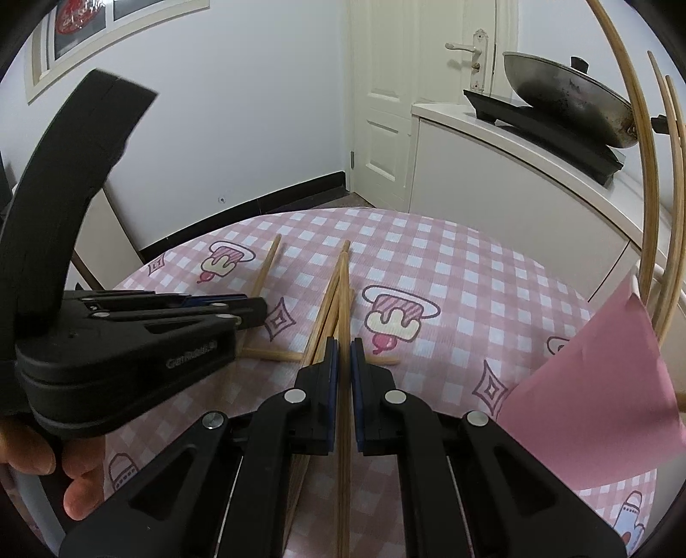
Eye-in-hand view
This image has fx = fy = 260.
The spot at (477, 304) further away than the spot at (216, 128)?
nope

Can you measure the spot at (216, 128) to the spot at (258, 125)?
about 9 inches

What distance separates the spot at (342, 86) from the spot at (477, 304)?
about 59 inches

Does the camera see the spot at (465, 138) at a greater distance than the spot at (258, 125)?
nope

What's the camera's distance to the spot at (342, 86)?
about 47 inches

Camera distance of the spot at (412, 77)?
about 32 inches

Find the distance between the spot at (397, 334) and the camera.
about 6 inches

